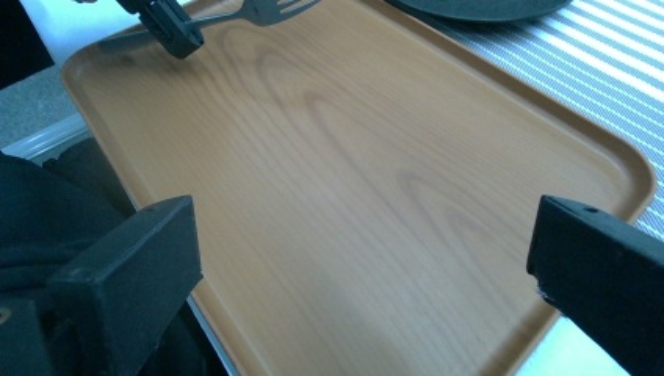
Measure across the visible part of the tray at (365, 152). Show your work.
True span: about 32.8 cm
Edge pixels: (126, 187), (653, 187)
Span in pixels = 653 - 126 = 527 px
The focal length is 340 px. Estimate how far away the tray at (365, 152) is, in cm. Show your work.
Depth = focal length * true span / span in pixels = 340 * 32.8 / 527 = 21.2 cm
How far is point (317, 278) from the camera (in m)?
0.19
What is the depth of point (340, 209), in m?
0.21
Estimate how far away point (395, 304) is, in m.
0.18
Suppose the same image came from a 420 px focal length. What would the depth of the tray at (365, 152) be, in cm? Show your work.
Depth = focal length * true span / span in pixels = 420 * 32.8 / 527 = 26.1 cm
